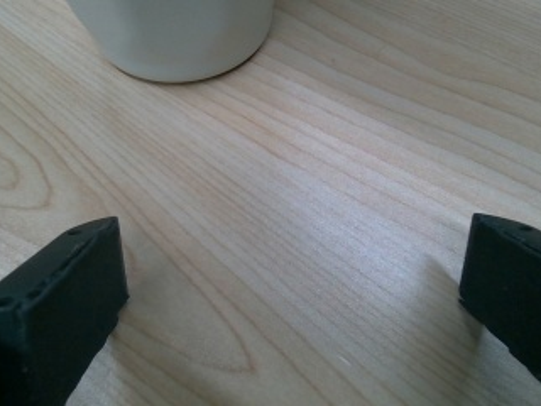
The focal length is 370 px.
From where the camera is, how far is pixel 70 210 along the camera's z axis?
0.361 ft

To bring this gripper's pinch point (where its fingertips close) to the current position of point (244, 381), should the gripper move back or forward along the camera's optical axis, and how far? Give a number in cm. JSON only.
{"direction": "back", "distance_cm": 2.2}

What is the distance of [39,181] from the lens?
11.4cm

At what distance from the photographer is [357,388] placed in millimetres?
91

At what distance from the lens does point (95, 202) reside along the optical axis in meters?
0.112

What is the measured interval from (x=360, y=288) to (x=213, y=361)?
0.143 ft

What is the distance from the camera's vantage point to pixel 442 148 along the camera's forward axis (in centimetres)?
12.4

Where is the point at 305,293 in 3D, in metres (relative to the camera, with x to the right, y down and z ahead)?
(0.009, 0.025, 0.101)

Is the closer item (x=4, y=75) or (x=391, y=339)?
(x=391, y=339)

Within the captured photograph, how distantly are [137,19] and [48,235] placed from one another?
0.069 metres

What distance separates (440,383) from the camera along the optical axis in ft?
0.302

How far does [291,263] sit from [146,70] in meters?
0.083

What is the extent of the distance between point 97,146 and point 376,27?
0.385 feet

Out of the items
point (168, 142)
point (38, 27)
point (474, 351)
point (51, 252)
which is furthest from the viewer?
point (38, 27)

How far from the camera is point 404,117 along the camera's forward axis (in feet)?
0.424

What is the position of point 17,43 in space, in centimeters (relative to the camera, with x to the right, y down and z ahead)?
(-10.1, -6.4, 14.2)

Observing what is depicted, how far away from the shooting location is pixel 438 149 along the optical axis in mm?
124

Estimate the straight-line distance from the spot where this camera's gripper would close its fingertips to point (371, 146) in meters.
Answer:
0.039

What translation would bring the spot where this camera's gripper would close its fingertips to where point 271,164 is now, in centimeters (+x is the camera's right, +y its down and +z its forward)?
(-0.6, -1.9, 0.7)

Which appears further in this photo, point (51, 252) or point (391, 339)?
point (391, 339)

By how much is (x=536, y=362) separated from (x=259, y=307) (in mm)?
60

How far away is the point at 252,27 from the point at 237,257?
3.17 inches

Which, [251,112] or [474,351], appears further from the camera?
[251,112]

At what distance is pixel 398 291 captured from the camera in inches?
4.01

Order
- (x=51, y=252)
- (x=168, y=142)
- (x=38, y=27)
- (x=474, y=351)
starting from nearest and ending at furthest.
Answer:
(x=51, y=252)
(x=474, y=351)
(x=168, y=142)
(x=38, y=27)

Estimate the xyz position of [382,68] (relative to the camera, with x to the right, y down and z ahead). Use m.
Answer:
(0.042, -0.051, 0.140)

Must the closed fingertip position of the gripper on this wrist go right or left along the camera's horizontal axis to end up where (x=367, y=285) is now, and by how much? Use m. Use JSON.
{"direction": "right", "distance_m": 0.021}
